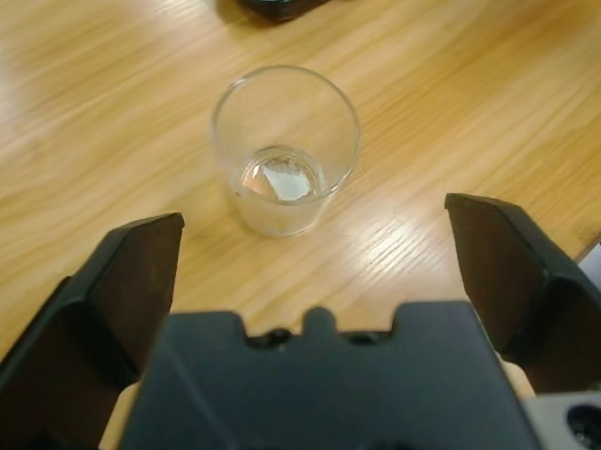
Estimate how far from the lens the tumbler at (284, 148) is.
24.9cm
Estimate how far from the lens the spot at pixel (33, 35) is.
24.9cm
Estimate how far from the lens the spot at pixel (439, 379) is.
4.7cm
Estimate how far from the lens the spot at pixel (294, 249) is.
23.2cm
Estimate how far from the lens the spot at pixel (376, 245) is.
23.9cm
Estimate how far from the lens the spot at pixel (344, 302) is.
22.7cm
